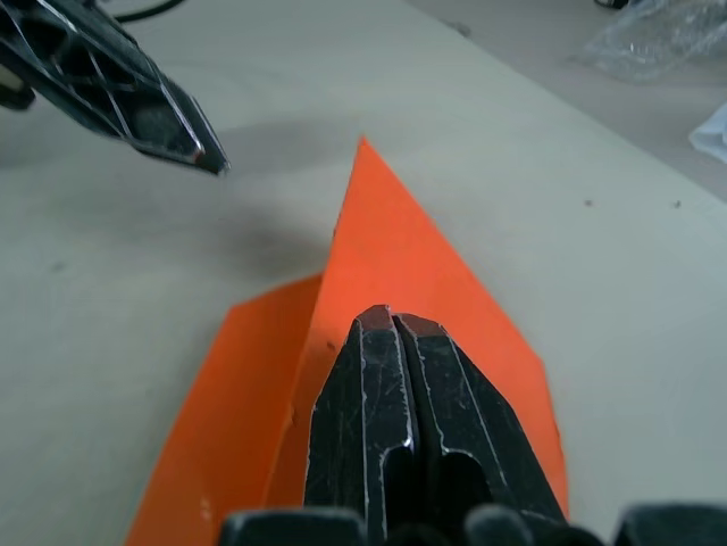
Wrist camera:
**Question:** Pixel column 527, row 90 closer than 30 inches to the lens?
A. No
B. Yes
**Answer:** B

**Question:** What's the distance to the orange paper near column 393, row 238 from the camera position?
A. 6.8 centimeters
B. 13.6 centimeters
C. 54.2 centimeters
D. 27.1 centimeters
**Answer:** B

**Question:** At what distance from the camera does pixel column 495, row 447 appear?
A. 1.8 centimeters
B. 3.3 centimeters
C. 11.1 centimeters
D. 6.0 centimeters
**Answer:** D

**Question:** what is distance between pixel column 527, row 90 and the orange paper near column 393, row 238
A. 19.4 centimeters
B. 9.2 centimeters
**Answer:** A

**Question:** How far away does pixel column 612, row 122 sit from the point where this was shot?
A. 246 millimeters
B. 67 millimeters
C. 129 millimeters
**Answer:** A

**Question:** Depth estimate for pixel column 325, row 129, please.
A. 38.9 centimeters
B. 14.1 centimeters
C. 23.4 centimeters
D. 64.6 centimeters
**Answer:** C

